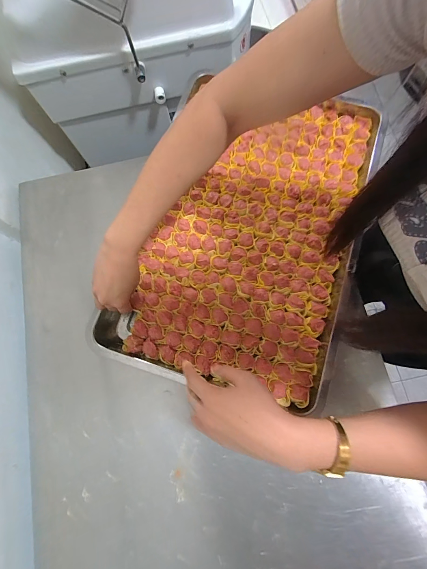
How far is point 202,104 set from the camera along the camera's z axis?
29.4 centimetres

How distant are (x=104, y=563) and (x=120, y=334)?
33.3 centimetres

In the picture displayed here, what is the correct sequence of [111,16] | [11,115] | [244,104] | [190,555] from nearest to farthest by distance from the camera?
[244,104] < [190,555] < [111,16] < [11,115]

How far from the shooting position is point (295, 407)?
1.362 feet

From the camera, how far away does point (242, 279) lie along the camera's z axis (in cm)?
47.2

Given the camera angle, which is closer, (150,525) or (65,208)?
(150,525)

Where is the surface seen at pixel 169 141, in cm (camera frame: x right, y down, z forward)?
(-5.1, -16.5, 31.7)

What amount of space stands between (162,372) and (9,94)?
2.417 feet

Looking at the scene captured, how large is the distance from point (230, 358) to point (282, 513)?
0.241 meters

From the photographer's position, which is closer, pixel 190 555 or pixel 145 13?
pixel 190 555

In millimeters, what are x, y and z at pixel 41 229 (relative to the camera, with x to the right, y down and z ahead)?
(-341, -110, 543)

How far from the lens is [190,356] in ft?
1.451

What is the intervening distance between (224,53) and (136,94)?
214 millimetres

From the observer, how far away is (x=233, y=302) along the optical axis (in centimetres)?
46.5

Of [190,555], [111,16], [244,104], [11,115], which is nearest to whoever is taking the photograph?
[244,104]

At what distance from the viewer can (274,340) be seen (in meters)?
0.445

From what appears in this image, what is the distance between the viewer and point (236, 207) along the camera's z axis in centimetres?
50.0

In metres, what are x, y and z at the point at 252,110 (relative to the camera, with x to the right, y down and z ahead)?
(0.040, -0.179, 0.282)

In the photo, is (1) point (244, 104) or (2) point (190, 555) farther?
(2) point (190, 555)

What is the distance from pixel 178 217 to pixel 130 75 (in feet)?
1.158

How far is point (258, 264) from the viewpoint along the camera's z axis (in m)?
0.476

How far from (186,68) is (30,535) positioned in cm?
91.4

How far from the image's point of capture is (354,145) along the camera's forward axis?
515mm
